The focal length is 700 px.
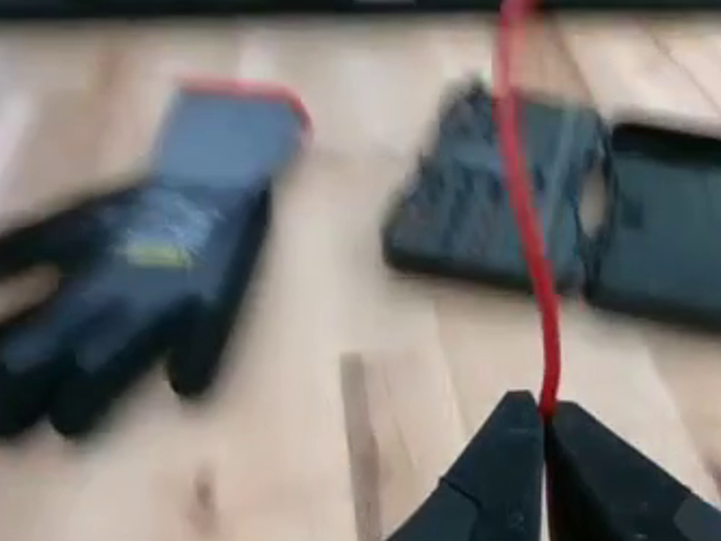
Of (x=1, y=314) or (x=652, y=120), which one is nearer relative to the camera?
(x=1, y=314)

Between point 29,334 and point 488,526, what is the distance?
257 mm

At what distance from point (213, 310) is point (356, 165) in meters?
0.14

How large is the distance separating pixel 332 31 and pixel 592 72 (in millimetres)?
187

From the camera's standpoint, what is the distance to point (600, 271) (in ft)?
1.02

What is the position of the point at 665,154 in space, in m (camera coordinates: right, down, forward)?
(0.180, -0.069, 0.395)

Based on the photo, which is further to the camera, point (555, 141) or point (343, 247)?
point (555, 141)

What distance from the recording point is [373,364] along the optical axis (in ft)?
0.95

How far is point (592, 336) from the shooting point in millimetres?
295

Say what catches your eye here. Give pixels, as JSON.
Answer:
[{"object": "red cord", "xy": [516, 172]}]

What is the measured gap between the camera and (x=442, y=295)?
0.32 m

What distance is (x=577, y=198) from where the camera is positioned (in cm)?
34.1

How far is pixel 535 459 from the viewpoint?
3.10 inches

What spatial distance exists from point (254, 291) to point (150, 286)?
0.140ft

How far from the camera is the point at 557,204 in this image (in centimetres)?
33.5

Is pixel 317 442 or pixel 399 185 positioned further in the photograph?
pixel 399 185

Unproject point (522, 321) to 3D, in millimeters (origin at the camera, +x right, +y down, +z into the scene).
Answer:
(72, 22, 304)

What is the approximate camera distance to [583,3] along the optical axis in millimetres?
541
